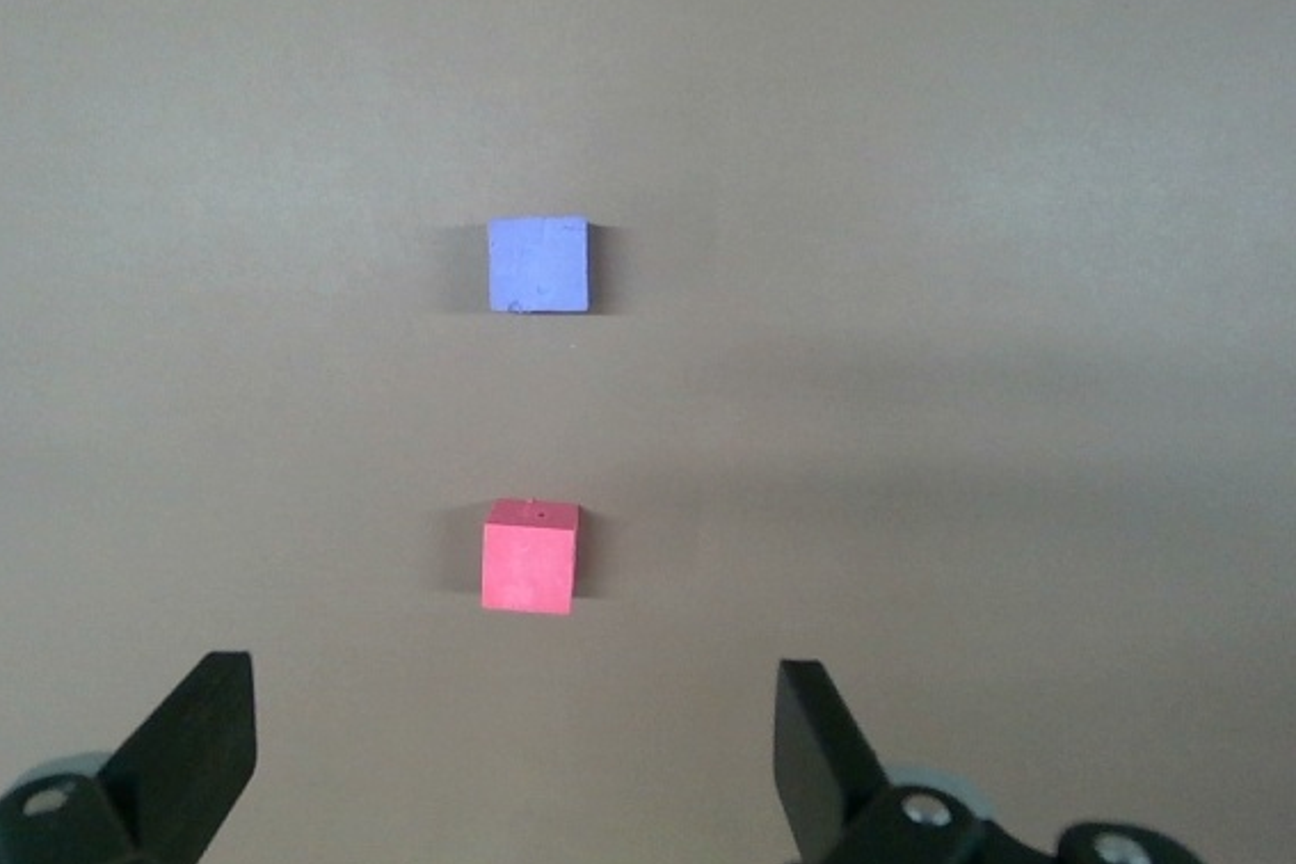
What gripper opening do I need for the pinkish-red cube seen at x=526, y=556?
Approximately 6.2 centimetres.
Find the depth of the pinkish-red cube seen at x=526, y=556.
Looks like 58.7 centimetres.
